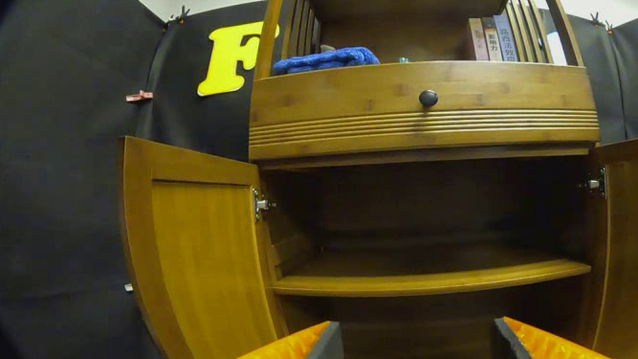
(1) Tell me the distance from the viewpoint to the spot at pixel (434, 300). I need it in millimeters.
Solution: 740 mm
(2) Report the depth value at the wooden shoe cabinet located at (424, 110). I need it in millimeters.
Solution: 415 mm
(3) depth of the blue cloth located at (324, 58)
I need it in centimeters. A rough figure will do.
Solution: 52 cm
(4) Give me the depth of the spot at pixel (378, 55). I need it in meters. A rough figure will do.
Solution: 0.87 m
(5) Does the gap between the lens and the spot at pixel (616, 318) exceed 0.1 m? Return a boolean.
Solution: true
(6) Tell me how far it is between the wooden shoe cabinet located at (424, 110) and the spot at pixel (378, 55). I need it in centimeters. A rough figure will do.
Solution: 55 cm
